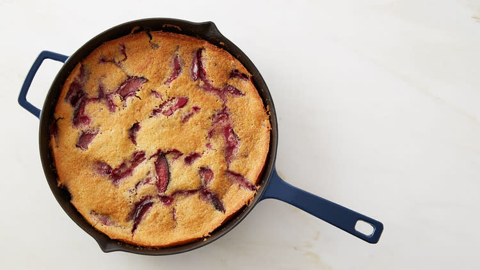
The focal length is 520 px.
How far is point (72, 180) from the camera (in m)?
0.635
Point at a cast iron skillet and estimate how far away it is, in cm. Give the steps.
Pixel: (269, 169)
Edge pixels: (29, 71), (382, 230)
Apparent size = sqrt((382 - 29)^2 + (230 - 71)^2) = 387 px
True size ≈ 46.9 cm
Distance = focal length * true size / apparent size = 520 * 46.9 / 387 = 63.0 cm
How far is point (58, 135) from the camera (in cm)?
63.2
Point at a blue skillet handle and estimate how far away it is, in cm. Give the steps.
Pixel: (321, 208)
Edge pixels: (269, 185), (380, 235)
Apparent size = sqrt((380 - 269)^2 + (235 - 185)^2) = 122 px
True size ≈ 14.7 cm
Distance = focal length * true size / apparent size = 520 * 14.7 / 122 = 62.7 cm
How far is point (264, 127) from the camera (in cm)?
65.3
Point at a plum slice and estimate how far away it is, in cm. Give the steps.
Pixel: (226, 134)
Edge pixels: (219, 111), (232, 160)
Apparent size = sqrt((232 - 219)^2 + (160 - 111)^2) = 51 px
True size ≈ 6.4 cm
Distance = focal length * true size / apparent size = 520 * 6.4 / 51 = 65.3 cm
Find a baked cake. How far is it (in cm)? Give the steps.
Pixel: (160, 139)
Edge pixels: (56, 162), (265, 114)
Apparent size = sqrt((265 - 56)^2 + (162 - 114)^2) = 214 px
True size ≈ 26.6 cm
Distance = focal length * true size / apparent size = 520 * 26.6 / 214 = 64.6 cm
